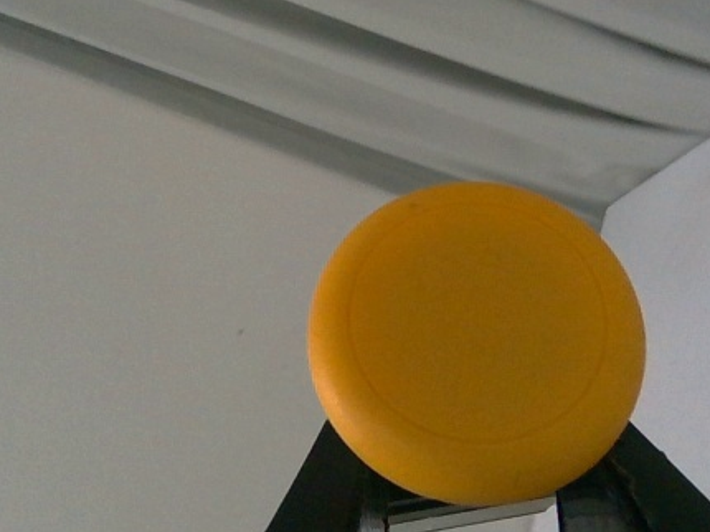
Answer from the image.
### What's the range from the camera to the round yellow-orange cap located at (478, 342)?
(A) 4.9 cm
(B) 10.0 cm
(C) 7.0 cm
(C)

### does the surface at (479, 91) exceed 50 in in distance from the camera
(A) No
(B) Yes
(A)

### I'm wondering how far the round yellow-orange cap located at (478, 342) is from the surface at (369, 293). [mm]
13 mm

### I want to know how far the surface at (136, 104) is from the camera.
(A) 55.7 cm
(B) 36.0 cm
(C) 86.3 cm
(C)

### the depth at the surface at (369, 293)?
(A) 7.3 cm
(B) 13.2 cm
(A)

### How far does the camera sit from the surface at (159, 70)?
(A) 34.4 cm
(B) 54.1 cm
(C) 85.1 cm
(C)

